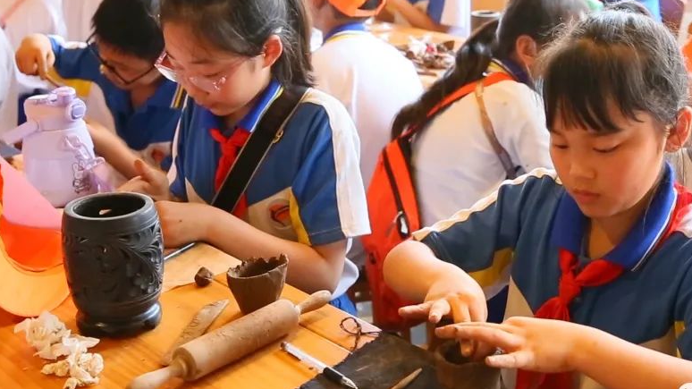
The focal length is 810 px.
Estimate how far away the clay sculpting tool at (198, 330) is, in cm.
114.9
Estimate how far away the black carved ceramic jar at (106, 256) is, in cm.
111.9
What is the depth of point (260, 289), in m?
1.186
